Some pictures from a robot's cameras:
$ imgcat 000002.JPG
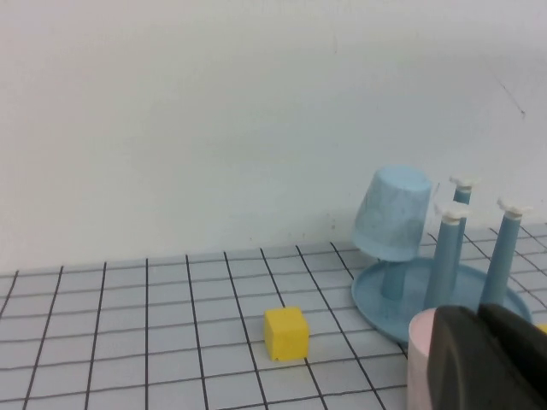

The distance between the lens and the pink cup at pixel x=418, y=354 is 35 centimetres.
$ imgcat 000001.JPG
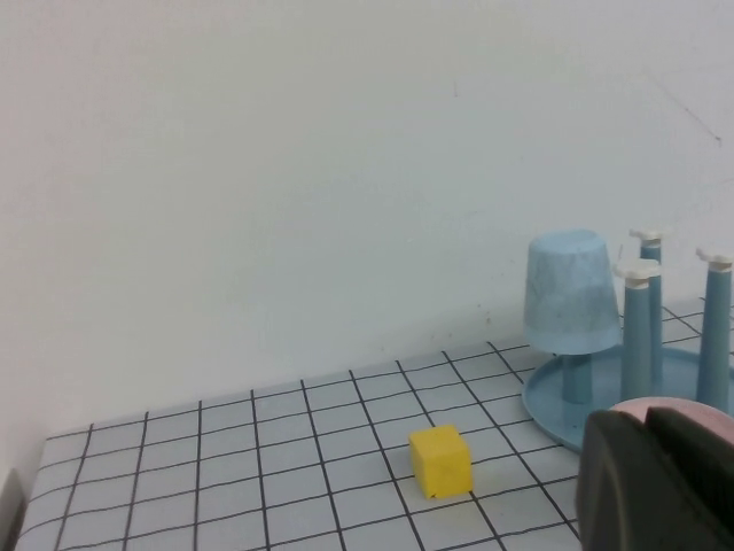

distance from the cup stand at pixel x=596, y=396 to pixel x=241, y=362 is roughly 30 centimetres
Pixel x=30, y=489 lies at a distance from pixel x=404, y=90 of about 45 centimetres.
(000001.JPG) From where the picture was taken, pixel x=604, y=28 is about 59 centimetres away.
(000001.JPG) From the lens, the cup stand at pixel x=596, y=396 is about 55 centimetres away.
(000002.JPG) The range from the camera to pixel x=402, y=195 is 48 centimetres.
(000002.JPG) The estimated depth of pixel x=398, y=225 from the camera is 49 centimetres.
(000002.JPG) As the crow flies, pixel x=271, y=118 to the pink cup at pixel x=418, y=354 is 31 centimetres.
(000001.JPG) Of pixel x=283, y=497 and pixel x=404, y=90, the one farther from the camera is pixel x=404, y=90.
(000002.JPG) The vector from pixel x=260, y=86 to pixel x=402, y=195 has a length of 19 centimetres.
